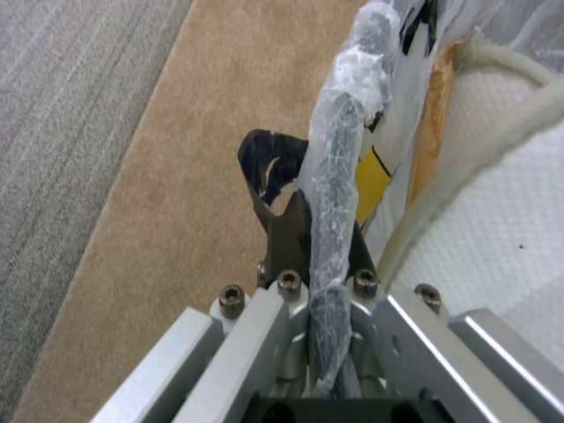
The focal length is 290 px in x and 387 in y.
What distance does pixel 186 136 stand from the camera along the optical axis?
525 millimetres

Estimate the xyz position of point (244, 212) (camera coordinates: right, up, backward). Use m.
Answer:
(-0.064, 0.002, -0.478)

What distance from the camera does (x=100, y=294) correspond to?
41.6cm

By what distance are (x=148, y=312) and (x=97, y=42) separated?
18.41 inches

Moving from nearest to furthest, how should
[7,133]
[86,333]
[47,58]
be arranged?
1. [86,333]
2. [7,133]
3. [47,58]

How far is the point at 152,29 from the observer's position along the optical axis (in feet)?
2.04

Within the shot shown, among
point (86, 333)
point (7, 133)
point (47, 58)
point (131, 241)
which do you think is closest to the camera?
point (86, 333)

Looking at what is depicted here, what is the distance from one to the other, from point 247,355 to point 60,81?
0.69 meters

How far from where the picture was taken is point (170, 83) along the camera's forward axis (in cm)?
56.8

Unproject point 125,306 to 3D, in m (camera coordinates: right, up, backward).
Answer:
(-0.228, -0.100, -0.412)

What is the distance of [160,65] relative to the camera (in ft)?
1.92

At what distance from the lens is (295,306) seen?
0.10 m

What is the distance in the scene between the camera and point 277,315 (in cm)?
8.2

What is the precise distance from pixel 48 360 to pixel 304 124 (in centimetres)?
48.4

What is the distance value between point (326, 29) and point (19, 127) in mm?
629

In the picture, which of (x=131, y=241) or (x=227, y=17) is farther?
(x=227, y=17)

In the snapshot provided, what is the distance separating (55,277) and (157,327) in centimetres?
17.1

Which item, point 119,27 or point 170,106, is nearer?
point 170,106

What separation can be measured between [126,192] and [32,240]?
0.14m

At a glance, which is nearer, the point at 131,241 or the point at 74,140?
the point at 131,241

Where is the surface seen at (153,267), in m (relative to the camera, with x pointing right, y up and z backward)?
(-0.197, -0.060, -0.436)

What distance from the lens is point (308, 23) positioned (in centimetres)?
66.2

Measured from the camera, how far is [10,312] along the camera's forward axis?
0.40 meters
